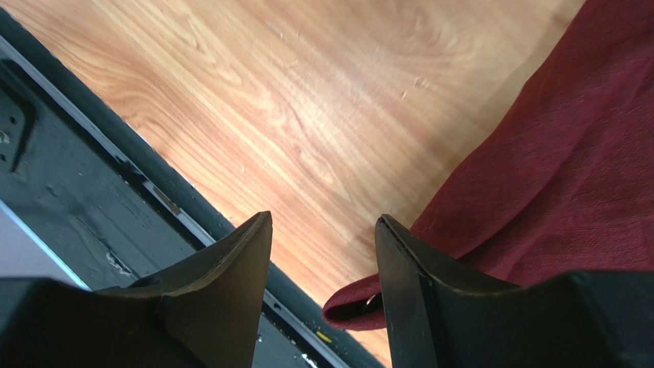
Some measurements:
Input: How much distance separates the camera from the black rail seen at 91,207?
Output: around 265 millimeters
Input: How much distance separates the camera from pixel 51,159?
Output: around 266 millimeters
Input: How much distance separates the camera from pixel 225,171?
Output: around 217 millimeters
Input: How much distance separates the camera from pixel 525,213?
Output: around 159 millimeters
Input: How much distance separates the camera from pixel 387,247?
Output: around 114 millimeters
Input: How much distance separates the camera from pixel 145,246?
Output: around 256 millimeters
